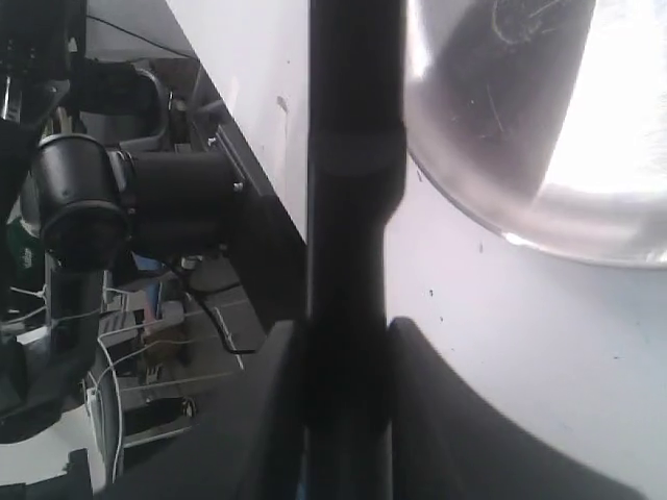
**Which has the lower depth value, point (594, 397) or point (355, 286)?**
Point (355, 286)

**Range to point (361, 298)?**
~10.6 centimeters

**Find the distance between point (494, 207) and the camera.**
~22.4 centimeters

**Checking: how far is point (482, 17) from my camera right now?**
~23.0 centimeters

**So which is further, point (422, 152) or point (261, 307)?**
Point (261, 307)

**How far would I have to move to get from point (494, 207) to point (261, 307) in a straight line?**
~31.3 centimeters

